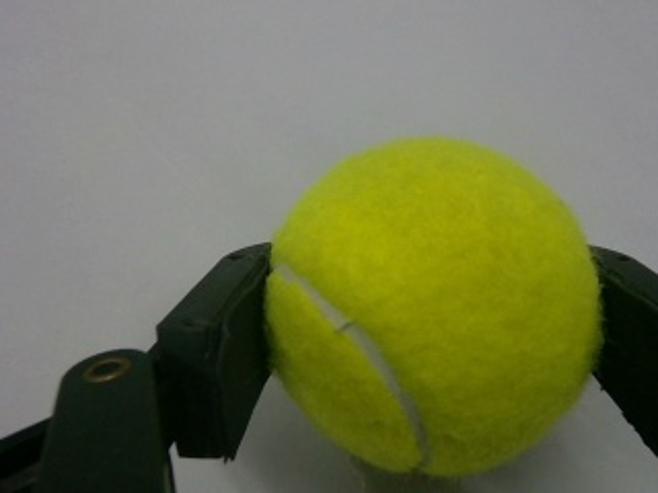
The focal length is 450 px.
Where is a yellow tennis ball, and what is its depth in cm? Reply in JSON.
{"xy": [432, 315], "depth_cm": 6.6}
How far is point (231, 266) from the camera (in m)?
0.085
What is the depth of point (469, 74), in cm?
16.8
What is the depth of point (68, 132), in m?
0.150
